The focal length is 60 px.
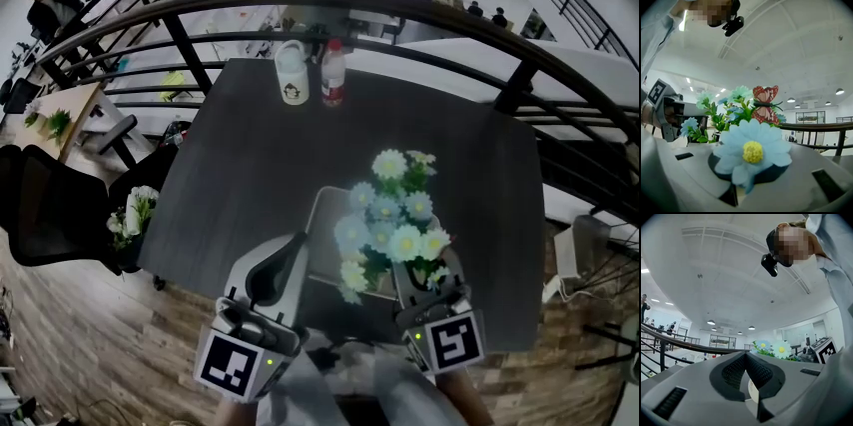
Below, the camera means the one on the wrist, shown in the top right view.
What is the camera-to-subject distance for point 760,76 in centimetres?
357.8

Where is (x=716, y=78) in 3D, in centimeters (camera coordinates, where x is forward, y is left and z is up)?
(233.8, 127.1, 111.6)

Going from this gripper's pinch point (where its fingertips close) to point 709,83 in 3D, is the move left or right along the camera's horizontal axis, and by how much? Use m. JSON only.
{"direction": "left", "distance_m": 1.529}

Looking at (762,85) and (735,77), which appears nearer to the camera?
(735,77)

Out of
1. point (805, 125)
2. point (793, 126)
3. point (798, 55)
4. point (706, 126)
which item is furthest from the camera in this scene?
point (798, 55)

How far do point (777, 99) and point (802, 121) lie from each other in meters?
4.133

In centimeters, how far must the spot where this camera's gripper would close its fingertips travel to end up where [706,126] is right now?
127.9

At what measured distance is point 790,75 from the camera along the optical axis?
2991 mm

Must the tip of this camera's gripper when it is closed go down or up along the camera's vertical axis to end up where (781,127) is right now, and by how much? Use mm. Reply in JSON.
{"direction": "down", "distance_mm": 219}

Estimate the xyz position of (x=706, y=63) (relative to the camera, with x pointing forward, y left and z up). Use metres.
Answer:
(1.984, 1.652, 1.712)

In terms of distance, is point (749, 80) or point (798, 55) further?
point (749, 80)

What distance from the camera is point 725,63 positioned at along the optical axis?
241.4cm

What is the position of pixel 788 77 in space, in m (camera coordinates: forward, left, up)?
(3.170, -2.540, 1.742)

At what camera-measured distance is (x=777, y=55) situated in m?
2.007

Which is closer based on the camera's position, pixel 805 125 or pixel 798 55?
pixel 805 125

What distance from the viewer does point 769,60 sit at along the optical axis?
2396 millimetres

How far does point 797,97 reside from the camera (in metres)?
5.185

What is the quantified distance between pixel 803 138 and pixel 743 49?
33.140 ft

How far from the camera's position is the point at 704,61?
1926mm

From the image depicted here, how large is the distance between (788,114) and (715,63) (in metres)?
8.203

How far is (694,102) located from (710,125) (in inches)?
264.26

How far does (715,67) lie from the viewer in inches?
87.45

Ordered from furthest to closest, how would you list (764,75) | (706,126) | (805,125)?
(764,75)
(706,126)
(805,125)

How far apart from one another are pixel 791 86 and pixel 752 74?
3.050m

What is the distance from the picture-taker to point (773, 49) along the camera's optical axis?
1818 mm

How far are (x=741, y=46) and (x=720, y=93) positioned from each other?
206.27 inches

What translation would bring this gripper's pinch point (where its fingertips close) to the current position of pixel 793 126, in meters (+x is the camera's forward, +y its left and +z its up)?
(0.464, -0.507, -0.184)
